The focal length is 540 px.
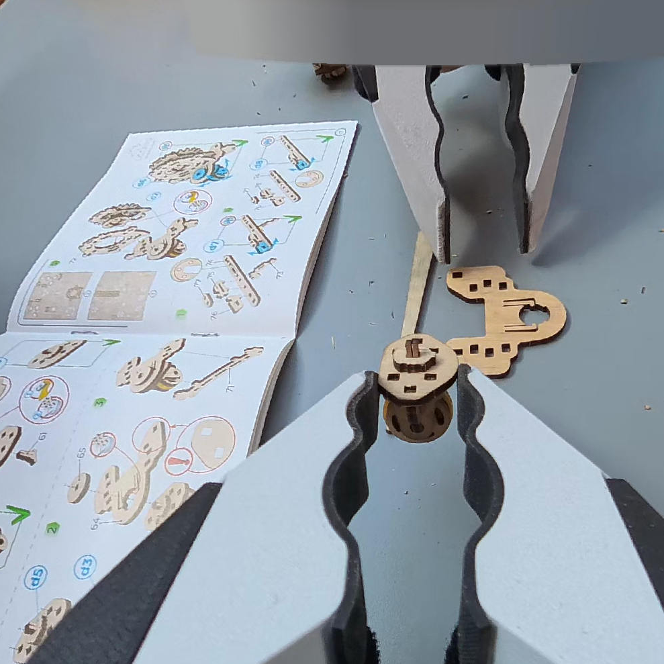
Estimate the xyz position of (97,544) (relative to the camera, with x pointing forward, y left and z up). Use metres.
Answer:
(0.191, 0.079, -0.074)

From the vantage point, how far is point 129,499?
0.197 metres

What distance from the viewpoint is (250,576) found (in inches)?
2.97

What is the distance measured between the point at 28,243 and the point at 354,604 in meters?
0.314

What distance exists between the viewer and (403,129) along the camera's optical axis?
217 mm

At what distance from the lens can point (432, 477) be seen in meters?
0.180

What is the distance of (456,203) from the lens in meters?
0.268

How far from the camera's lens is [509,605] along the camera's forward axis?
0.064 m

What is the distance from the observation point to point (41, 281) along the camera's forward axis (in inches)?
11.47

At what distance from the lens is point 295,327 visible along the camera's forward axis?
0.240 m

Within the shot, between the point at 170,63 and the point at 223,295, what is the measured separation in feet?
0.790

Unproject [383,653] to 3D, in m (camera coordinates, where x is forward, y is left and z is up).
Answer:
(0.148, -0.015, -0.096)

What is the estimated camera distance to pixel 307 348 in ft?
0.767

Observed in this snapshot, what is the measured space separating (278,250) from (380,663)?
0.181m

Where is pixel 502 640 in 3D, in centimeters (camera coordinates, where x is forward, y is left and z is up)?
(6.0, -2.1, -3.9)

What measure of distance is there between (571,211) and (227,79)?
24.8 cm
